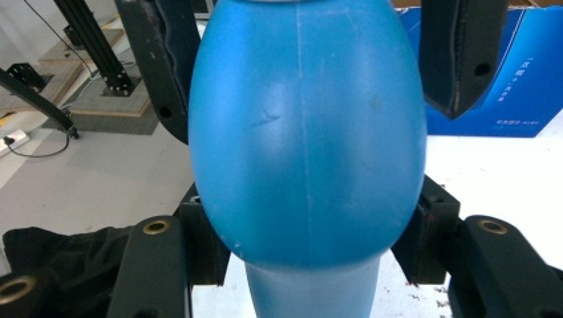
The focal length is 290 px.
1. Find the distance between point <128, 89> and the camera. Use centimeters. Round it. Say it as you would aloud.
one hundred fifty-four centimetres
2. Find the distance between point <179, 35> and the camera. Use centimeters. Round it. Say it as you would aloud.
six centimetres
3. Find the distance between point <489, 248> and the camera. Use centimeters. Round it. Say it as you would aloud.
six centimetres
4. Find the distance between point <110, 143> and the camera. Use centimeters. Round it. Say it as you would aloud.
one hundred thirty-six centimetres
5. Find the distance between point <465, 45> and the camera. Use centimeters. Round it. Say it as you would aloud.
seven centimetres
